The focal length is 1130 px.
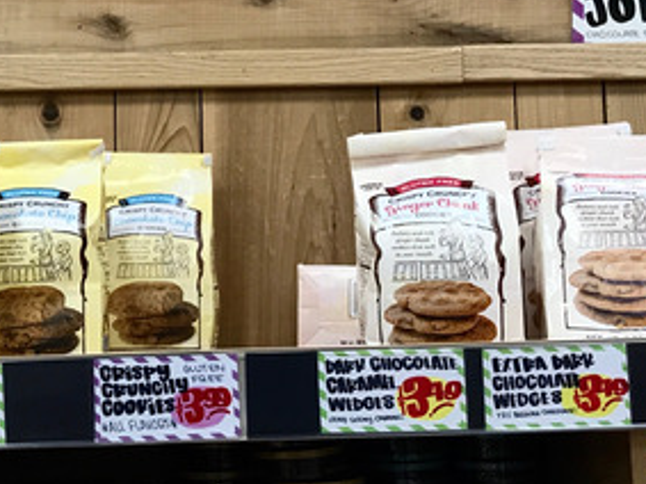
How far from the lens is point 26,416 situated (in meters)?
1.08

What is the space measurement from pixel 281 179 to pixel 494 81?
0.37 metres

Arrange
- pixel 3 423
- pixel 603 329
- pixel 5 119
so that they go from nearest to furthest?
1. pixel 3 423
2. pixel 603 329
3. pixel 5 119

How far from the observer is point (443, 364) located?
1138 millimetres

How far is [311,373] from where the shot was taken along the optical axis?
112cm

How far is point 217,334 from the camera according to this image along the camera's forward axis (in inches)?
68.2

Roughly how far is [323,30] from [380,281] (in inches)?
22.9

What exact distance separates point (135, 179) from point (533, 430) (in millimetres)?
693

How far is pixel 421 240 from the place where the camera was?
139 cm

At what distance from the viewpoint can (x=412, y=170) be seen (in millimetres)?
1479

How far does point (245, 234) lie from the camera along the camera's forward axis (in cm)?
177

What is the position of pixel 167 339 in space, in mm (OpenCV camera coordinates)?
(-207, 129, 1479)

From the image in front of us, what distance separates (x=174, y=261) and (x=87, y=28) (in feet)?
1.62

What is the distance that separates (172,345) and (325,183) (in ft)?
1.42

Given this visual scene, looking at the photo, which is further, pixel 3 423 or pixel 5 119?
pixel 5 119

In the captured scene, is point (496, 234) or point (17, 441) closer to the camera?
point (17, 441)

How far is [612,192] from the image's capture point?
1.40 metres

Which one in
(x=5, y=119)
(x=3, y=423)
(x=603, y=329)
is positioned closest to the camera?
(x=3, y=423)

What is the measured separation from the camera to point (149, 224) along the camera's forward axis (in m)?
1.50

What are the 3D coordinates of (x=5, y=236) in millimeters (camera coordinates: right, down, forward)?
(-404, -7, 1400)

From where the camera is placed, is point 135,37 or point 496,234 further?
point 135,37

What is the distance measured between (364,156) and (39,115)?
56 centimetres

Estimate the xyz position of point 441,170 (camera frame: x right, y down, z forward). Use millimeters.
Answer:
(149, -92, 1465)
